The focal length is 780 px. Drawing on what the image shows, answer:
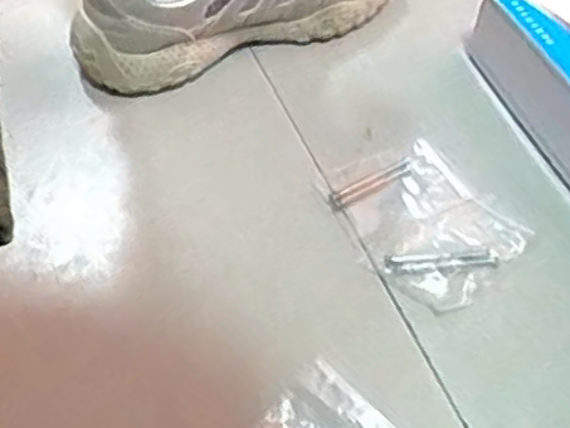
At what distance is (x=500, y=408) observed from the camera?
0.404m

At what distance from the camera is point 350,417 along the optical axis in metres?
0.387

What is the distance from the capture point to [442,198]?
1.576 ft

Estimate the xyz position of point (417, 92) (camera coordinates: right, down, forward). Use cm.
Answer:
(10.1, -9.2, 59.5)

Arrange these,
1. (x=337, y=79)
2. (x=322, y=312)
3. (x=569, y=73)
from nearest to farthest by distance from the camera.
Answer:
1. (x=322, y=312)
2. (x=569, y=73)
3. (x=337, y=79)

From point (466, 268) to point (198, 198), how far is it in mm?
165

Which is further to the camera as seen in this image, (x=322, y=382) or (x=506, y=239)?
(x=506, y=239)

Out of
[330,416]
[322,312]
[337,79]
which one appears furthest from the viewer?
[337,79]

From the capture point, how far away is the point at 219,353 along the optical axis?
0.419 metres

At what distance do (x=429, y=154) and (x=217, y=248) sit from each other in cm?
14.8

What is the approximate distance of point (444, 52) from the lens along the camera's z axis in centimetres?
57.3

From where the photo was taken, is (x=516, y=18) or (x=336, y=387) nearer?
(x=336, y=387)

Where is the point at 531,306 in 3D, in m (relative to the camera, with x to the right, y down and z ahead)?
(0.139, 0.052, 0.439)

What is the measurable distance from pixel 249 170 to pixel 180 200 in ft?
0.157

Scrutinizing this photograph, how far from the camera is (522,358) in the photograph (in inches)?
16.56

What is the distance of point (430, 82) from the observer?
58.7cm

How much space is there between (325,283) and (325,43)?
0.639 feet

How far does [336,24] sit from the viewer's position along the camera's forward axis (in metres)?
0.552

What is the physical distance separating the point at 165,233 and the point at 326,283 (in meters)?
0.100

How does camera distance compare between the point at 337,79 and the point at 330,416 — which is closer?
the point at 330,416

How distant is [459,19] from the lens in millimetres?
556

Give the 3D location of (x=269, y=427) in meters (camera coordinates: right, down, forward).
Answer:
(-0.007, 0.105, 0.385)

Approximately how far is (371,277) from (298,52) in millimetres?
190
